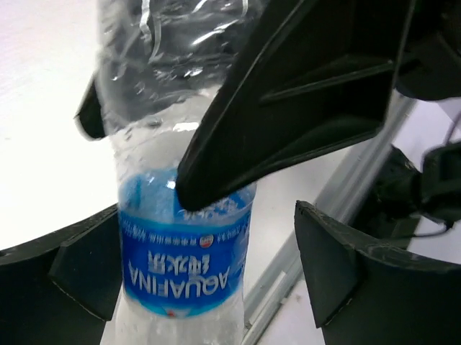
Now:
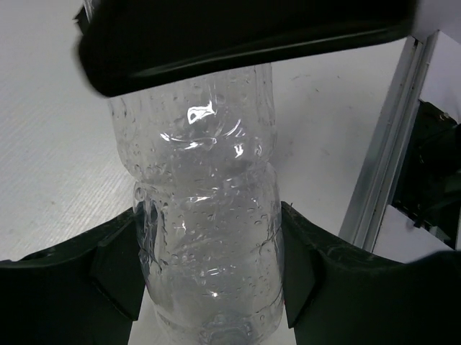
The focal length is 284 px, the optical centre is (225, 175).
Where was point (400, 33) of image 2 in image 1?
moved
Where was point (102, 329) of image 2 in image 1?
on the gripper
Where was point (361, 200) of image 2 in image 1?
hidden
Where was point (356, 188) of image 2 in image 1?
hidden
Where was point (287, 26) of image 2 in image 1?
moved
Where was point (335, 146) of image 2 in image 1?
[302, 165]
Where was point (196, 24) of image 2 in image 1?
moved
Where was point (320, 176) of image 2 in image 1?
[280, 188]
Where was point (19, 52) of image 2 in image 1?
out of view
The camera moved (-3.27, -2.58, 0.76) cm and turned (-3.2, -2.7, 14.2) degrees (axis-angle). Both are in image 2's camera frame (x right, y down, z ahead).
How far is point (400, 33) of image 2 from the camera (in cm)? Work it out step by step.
Match in image 1: it moved, so can't triangulate
Depth by eye ~ 6.8 cm
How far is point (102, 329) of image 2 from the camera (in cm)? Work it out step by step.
Match in image 1: it moves with the camera, so can't triangulate
Depth by eye ~ 8.6 cm
